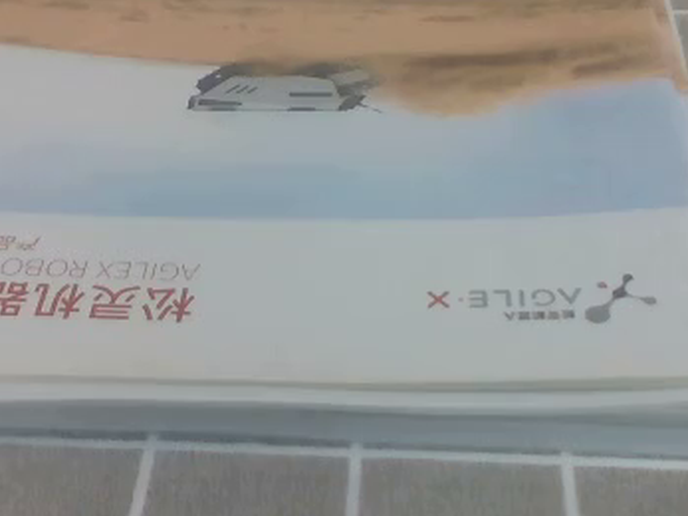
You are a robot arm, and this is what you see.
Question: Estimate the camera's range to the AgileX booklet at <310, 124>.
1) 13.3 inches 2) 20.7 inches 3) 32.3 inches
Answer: 1

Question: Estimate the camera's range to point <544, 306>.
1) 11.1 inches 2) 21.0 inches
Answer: 1

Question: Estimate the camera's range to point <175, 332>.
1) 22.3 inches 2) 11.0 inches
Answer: 2

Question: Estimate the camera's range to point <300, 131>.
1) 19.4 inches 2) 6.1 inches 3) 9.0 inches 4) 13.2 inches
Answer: 4

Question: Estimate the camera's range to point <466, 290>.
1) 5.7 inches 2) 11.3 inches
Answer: 2

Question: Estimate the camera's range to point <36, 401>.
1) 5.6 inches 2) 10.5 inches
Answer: 2

